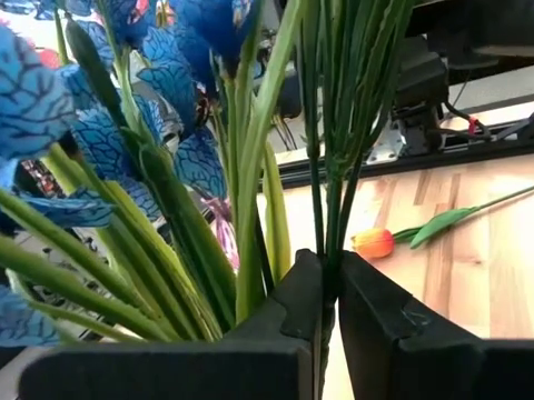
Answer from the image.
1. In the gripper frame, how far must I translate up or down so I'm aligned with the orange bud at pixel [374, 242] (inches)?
4.6 down
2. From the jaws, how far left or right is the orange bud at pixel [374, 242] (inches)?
2.8 right
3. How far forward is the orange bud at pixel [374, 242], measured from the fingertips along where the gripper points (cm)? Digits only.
25.4
